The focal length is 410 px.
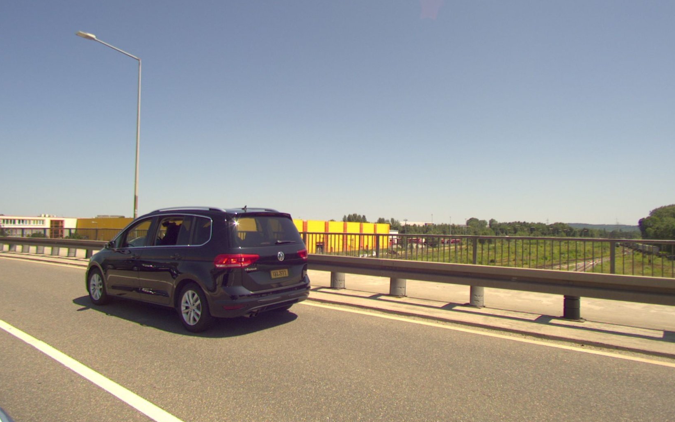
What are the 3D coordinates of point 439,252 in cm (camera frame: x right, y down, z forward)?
(234, 91, 951)

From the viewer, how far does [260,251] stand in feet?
15.1

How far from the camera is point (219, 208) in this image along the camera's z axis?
17.5 ft

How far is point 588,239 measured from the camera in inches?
307

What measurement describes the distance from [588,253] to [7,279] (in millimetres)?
13527

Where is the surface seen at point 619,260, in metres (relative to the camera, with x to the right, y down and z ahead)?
(5.04, 0.86, 7.57)

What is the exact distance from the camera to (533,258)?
27.4 ft

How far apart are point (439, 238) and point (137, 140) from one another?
1443 cm

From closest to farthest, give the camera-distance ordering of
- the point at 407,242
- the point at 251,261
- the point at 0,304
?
the point at 251,261, the point at 0,304, the point at 407,242

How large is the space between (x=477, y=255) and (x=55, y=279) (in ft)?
33.7

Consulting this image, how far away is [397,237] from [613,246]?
171 inches

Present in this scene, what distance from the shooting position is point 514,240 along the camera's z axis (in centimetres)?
854

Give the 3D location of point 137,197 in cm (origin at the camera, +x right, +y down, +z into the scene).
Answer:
(-892, -57, 1784)

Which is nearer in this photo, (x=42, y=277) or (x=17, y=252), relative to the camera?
(x=42, y=277)

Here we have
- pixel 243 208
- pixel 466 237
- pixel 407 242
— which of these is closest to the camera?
pixel 243 208

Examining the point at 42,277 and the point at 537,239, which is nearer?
the point at 537,239

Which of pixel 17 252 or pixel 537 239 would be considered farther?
pixel 17 252

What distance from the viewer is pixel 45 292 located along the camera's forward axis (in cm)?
832

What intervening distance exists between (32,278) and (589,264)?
12953mm

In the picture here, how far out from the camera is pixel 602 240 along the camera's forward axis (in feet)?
25.0

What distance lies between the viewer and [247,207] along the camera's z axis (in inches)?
200

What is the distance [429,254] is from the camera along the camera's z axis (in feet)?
32.0

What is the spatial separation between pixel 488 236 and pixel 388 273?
3089mm
